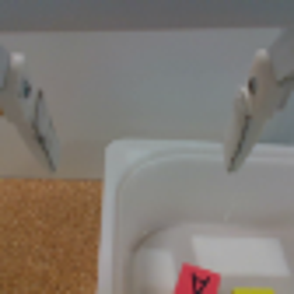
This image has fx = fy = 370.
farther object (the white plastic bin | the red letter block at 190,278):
the white plastic bin
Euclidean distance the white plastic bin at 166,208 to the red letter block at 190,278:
9.9 cm
